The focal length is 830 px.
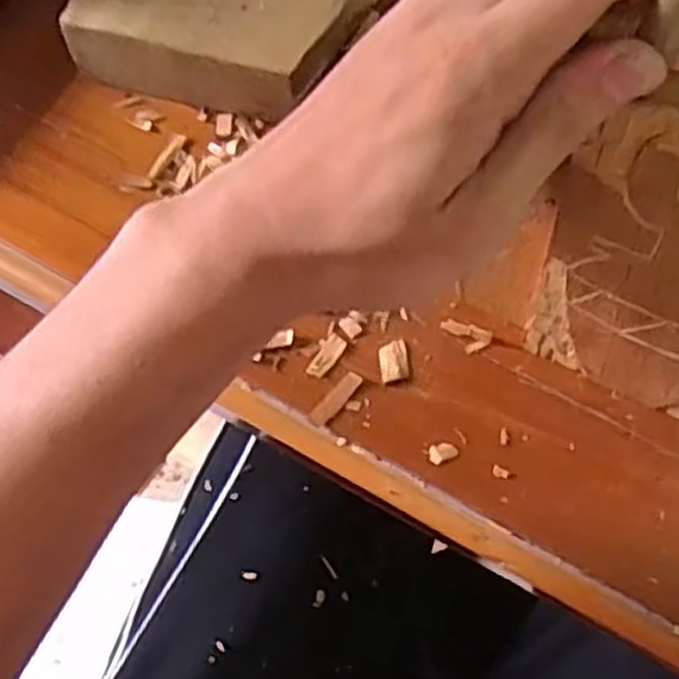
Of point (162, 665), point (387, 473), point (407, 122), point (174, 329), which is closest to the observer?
point (407, 122)

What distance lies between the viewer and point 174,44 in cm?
41.8

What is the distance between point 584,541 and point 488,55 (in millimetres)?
215

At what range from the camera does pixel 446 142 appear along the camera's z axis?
208 millimetres

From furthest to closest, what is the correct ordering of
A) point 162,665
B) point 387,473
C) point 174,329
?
point 162,665
point 387,473
point 174,329

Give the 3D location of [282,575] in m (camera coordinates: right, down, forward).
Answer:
(-0.030, 0.126, 0.440)

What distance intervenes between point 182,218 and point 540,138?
0.103 metres

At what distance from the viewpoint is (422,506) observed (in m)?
0.354

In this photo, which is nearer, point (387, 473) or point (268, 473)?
point (387, 473)

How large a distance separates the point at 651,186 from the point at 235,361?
0.135m

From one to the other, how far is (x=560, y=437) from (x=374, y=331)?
9.8 cm

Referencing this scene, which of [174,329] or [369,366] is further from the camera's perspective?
[369,366]

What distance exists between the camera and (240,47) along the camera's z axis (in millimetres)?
417

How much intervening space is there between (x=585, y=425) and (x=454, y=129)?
194mm

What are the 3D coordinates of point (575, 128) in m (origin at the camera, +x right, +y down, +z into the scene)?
(0.062, -0.055, 0.215)

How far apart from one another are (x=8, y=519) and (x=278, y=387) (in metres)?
0.148

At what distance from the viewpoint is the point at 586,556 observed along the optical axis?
0.336 m

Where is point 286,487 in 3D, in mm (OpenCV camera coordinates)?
(-29, 83, 468)

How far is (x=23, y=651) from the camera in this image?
11.26 inches

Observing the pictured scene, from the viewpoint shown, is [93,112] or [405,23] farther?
[93,112]

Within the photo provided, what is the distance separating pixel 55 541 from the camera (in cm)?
26.3

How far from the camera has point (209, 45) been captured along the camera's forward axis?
41.7 centimetres

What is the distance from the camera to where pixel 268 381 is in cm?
37.9
